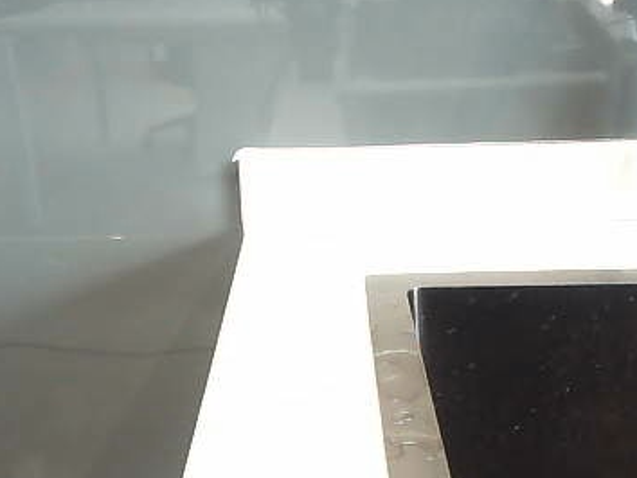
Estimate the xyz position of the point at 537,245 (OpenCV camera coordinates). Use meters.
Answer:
(0.151, 0.005, 0.569)

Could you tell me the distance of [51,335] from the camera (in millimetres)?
649

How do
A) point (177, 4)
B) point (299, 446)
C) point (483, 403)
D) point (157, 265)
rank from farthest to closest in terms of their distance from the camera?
point (157, 265) > point (177, 4) > point (483, 403) > point (299, 446)

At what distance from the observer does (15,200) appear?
0.612 metres

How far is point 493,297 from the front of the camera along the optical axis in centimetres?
48.6

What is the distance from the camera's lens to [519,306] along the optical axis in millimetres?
488

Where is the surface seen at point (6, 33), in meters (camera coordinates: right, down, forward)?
(-0.217, -0.142, 0.573)

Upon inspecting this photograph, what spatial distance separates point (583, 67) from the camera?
60.1 cm

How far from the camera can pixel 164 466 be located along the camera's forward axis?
69.3 centimetres

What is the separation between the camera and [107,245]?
24.68 inches

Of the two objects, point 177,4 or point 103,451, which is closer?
point 177,4

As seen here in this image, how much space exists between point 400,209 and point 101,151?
0.225 m

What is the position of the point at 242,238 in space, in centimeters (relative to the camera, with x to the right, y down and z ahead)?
(-5.9, -0.1, 63.0)

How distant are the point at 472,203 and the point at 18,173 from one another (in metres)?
0.337

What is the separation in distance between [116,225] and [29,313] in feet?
0.343

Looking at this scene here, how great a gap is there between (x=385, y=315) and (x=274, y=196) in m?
0.179

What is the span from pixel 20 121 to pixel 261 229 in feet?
0.625

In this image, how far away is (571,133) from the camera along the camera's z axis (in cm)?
61.8

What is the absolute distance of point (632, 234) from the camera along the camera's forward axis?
0.585 metres

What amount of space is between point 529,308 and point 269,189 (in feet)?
0.697

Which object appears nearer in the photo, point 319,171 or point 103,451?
point 319,171

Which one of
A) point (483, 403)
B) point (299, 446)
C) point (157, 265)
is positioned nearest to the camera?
point (299, 446)

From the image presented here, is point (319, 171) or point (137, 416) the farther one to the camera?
point (137, 416)
